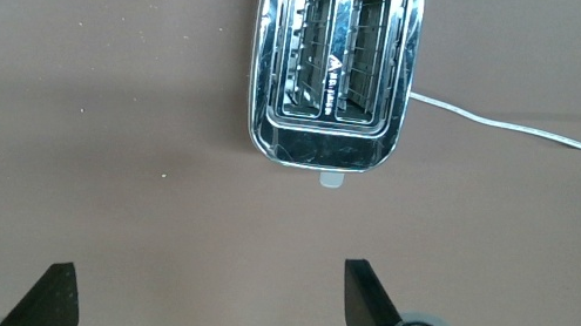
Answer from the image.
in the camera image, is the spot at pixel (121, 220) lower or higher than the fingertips higher
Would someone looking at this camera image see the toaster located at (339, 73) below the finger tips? no
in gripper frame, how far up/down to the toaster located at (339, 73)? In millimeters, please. up 57mm
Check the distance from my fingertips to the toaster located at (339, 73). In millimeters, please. 300mm
